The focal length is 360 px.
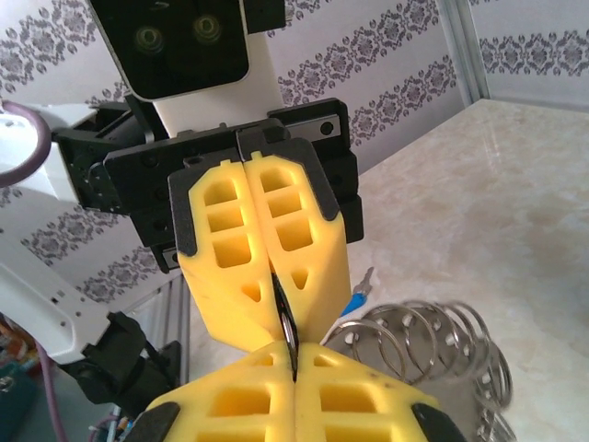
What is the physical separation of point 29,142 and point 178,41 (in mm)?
181

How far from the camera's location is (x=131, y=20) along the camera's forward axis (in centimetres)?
10.7

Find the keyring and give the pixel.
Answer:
[433, 350]

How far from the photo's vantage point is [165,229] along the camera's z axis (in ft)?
0.52

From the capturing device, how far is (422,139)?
724 mm

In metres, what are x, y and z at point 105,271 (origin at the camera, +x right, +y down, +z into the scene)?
(-0.388, 0.095, 0.737)

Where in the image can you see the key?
(354, 302)

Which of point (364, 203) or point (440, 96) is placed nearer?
point (364, 203)

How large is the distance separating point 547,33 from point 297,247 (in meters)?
0.68

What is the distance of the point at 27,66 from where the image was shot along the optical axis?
22.60 inches

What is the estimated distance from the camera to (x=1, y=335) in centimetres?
67.9

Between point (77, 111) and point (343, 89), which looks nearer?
point (77, 111)

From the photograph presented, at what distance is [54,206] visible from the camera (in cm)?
66.3

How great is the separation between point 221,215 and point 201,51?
56 mm

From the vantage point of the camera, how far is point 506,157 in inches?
21.52

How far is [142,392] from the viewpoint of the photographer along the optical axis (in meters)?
0.46

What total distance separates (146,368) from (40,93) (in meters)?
0.48

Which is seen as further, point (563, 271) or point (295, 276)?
point (563, 271)

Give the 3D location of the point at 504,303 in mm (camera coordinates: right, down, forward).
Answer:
(215, 80, 367)
